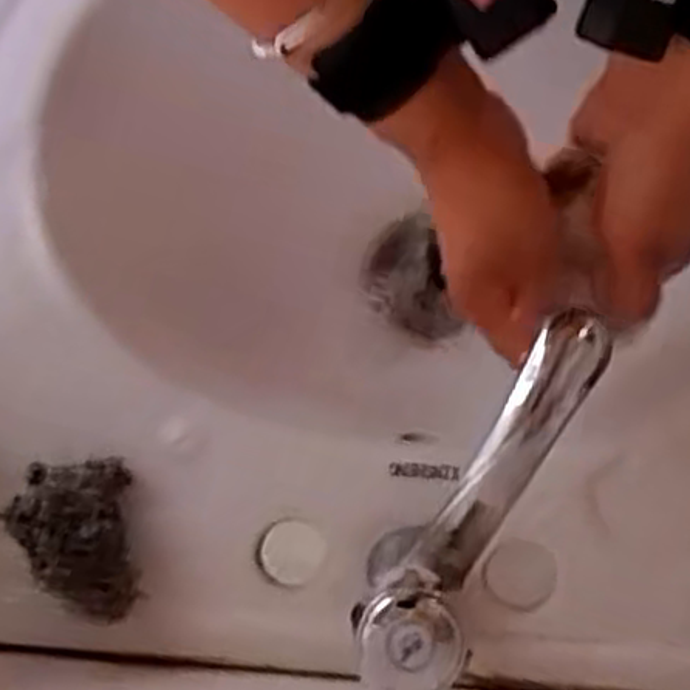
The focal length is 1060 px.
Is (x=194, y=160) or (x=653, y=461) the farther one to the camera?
(x=194, y=160)

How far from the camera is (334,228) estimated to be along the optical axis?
0.589m

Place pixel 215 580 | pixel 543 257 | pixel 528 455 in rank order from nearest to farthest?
pixel 528 455 → pixel 543 257 → pixel 215 580

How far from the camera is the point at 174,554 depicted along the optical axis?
0.500 metres

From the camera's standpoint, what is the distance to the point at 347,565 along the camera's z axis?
1.679 feet

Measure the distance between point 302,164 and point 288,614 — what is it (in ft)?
0.756

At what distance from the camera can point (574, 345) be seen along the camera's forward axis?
39.6 cm

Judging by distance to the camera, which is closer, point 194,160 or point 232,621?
point 232,621

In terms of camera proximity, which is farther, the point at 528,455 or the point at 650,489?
the point at 650,489

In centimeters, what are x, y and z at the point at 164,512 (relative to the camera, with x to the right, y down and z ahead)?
(-8.1, 7.5, 50.4)

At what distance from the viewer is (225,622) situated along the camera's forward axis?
1.626 ft

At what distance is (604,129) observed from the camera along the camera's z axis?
0.453m

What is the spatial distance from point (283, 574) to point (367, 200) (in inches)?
8.29

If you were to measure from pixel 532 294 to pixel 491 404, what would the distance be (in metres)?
0.132

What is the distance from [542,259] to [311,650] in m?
0.203

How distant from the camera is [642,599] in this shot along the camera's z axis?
0.486 metres

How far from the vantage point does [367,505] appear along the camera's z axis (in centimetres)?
52.4

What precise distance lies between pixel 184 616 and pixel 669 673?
0.707ft

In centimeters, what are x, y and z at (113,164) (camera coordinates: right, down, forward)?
(-11.4, -9.0, 52.9)

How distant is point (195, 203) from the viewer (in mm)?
550

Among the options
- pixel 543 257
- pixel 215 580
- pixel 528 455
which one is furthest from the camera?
pixel 215 580

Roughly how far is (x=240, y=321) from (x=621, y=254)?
204mm

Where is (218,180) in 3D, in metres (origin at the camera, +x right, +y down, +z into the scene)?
(-0.066, -0.086, 0.556)
